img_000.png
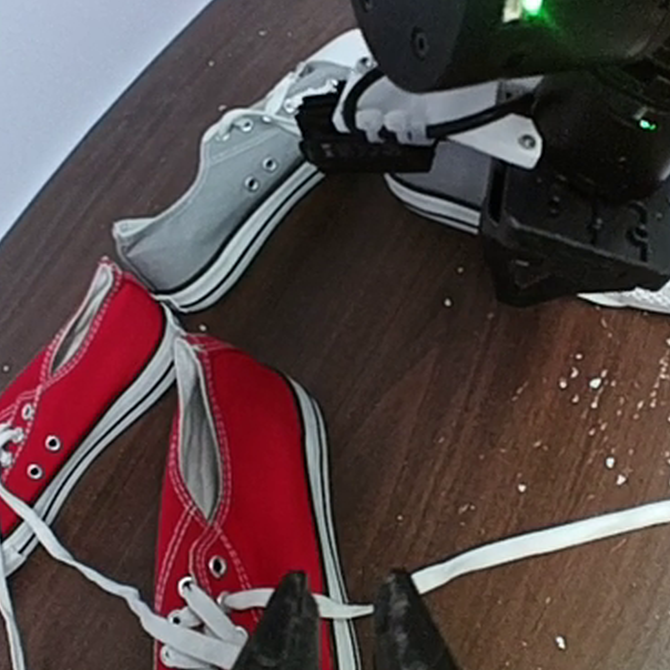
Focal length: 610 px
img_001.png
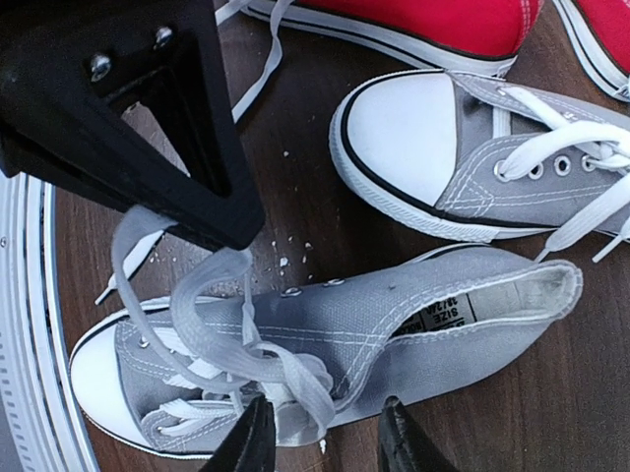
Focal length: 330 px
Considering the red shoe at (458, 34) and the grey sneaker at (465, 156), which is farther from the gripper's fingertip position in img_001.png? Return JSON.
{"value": "red shoe"}

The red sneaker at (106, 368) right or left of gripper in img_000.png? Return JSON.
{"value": "left"}

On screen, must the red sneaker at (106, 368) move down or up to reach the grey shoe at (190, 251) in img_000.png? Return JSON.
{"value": "up"}

